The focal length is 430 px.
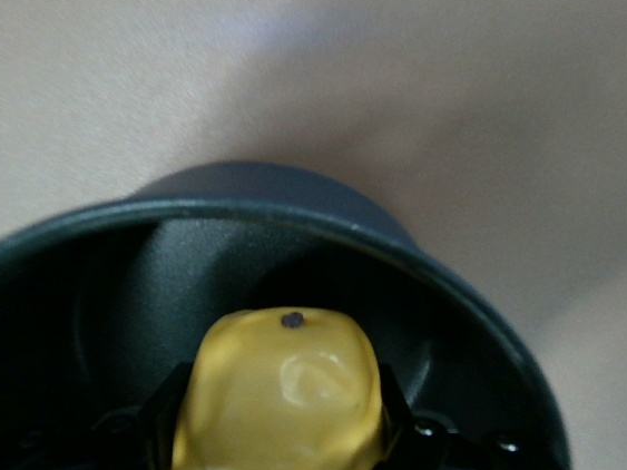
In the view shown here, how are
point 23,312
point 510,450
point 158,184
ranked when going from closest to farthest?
point 510,450
point 23,312
point 158,184

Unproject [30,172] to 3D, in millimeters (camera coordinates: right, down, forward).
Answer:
(-110, -25, 166)

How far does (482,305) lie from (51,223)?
0.10 m

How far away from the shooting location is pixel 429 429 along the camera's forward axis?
111 millimetres

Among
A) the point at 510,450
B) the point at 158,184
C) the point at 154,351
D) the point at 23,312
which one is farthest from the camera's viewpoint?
the point at 154,351

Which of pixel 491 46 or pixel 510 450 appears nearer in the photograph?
pixel 510 450

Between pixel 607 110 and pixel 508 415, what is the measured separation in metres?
0.12

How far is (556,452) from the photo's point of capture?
0.12 m

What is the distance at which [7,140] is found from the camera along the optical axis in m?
0.16

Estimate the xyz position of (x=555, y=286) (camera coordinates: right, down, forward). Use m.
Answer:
(0.102, 0.022, 0.181)

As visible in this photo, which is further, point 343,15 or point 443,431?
point 343,15

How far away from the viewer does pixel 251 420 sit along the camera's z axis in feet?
0.36

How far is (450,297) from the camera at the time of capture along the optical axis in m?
0.10

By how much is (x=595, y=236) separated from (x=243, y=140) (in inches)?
5.79

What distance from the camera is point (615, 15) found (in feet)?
0.49

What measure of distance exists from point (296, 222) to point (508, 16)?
0.399 ft

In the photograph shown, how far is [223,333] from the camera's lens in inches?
4.75

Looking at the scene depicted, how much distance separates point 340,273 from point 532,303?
0.09m

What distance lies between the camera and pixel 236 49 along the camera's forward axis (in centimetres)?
15.3

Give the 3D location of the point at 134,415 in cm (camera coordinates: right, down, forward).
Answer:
(-5.1, 5.1, 12.2)

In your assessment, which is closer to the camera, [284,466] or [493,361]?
[284,466]

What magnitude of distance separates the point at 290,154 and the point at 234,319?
0.228 ft

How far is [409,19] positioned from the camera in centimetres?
15.0
